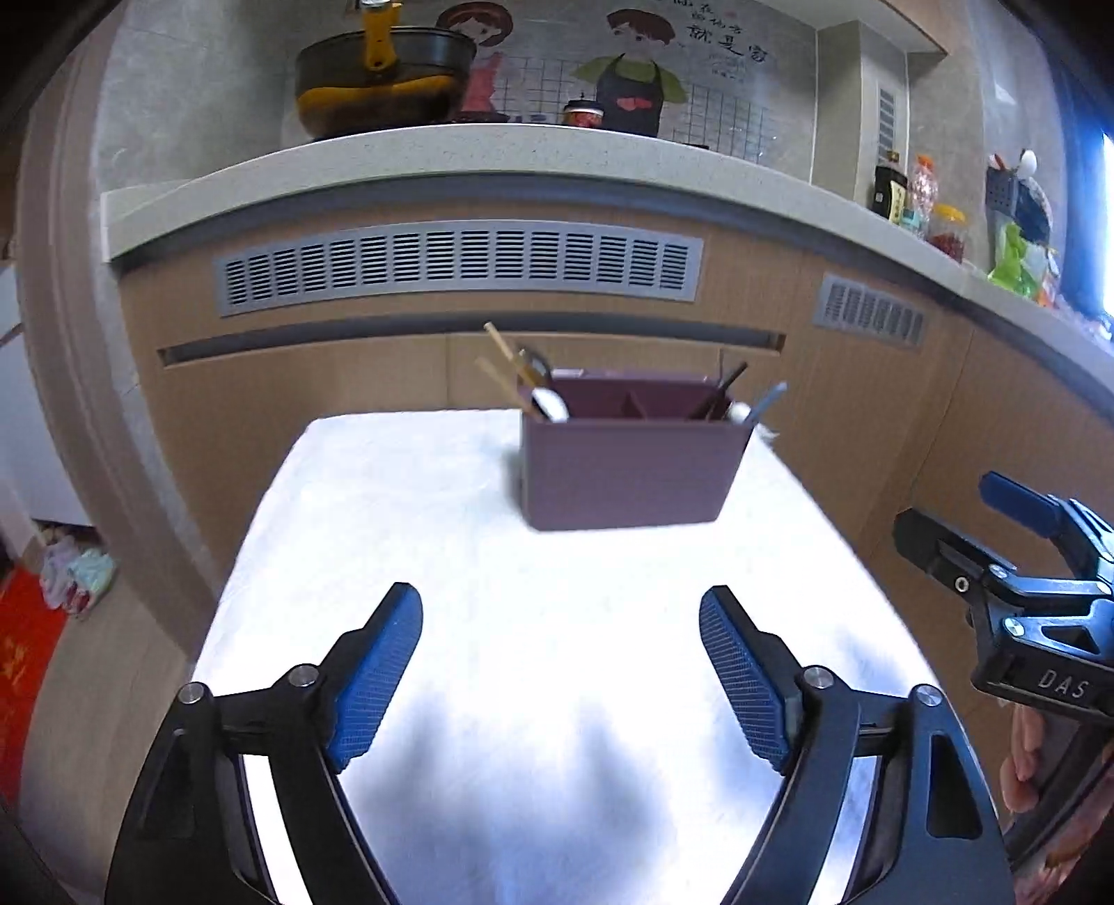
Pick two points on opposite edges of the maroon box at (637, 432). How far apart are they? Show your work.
Real size: about 13.1 cm
Edge pixels: (637, 374), (637, 526)
Size in the image = 526 - 374 = 152 px
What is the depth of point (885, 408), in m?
0.601
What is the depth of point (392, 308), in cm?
43.4
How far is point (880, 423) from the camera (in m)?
0.619
